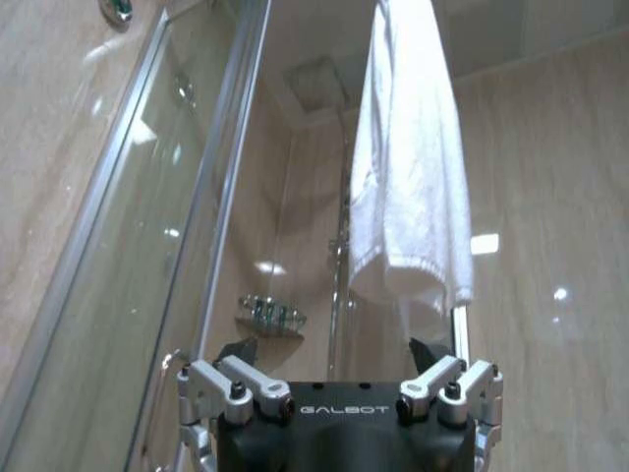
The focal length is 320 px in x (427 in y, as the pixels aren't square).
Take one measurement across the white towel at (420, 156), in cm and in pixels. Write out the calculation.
Physical size ≈ 23.5 cm
Opposite edges: (354, 156), (462, 156)
Size in pixels = 462 - 354 = 108 px
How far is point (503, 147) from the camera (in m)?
1.329
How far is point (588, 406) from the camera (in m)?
0.928
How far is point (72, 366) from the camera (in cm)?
68.8
